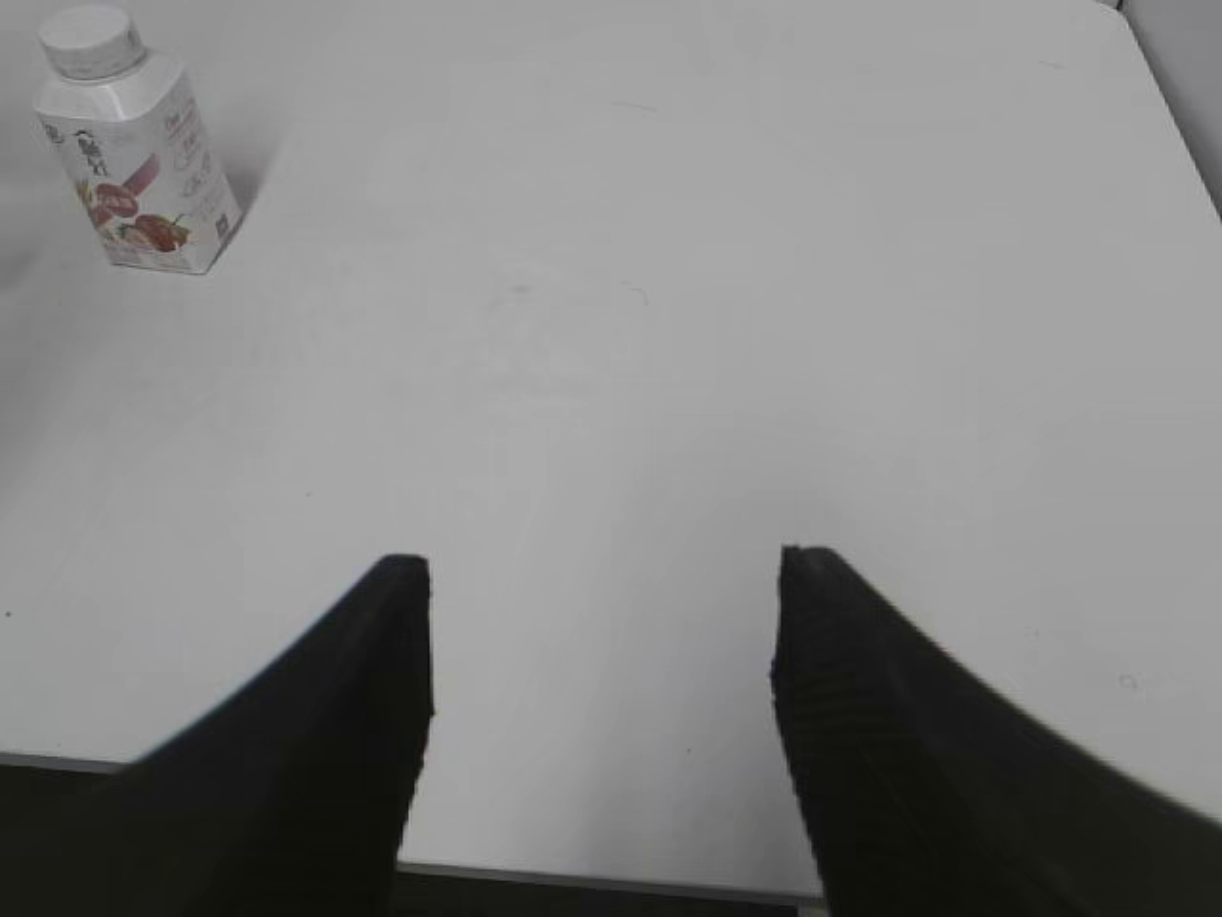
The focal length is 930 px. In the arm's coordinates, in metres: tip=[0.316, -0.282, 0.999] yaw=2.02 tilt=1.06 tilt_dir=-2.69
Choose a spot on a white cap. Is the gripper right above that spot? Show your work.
White cap: pixel (90, 42)
Where the gripper would land: below the image
Error right in the image ≈ -0.200 m
Error up in the image ≈ 0.301 m
Image right, in the arm's axes = (cos(yaw), sin(yaw)) = (cos(2.02), sin(2.02)) = (-0.434, 0.901)
Image up, in the arm's axes = (-sin(yaw), cos(yaw)) = (-0.901, -0.434)
Move = error right · image right + error up · image up = -0.200 · (-0.434, 0.901) + 0.301 · (-0.901, -0.434) = (-0.184, -0.311) m
New position = tip + move = (0.316, -0.282) + (-0.184, -0.311) = (0.132, -0.593) m
Length of the move = √((-0.184)² + (-0.311)²) = 0.361 m
Lined up (within 0.02 m)? 0.361 ≥ 0.02, so no
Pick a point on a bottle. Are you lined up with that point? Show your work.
Bottle: pixel (117, 109)
Where the gripper would land: below the image
Error right in the image ≈ -0.194 m
Error up in the image ≈ 0.288 m
Image right, in the arm's axes = (cos(yaw), sin(yaw)) = (cos(2.02), sin(2.02)) = (-0.434, 0.901)
Image up, in the arm's axes = (-sin(yaw), cos(yaw)) = (-0.901, -0.434)
Move = error right · image right + error up · image up = -0.194 · (-0.434, 0.901) + 0.288 · (-0.901, -0.434) = (-0.175, -0.300) m
New position = tip + move = (0.316, -0.282) + (-0.175, -0.300) = (0.141, -0.582) m
Length of the move = √((-0.175)² + (-0.300)²) = 0.347 m
Lined up (within 0.02 m)? 0.347 ≥ 0.02, so no
